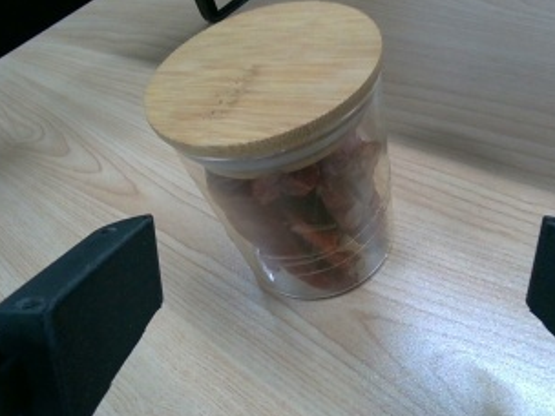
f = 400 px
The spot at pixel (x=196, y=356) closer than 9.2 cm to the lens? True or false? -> false
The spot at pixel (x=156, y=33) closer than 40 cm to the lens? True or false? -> true
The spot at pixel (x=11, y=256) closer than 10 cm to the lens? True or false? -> false
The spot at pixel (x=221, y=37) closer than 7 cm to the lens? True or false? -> false
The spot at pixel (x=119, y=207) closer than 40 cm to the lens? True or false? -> true
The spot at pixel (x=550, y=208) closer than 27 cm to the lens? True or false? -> true
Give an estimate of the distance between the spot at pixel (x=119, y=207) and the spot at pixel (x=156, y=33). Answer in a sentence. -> My estimate is 16.9 cm.
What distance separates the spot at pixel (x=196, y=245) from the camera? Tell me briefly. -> Estimated at 15.4 cm.
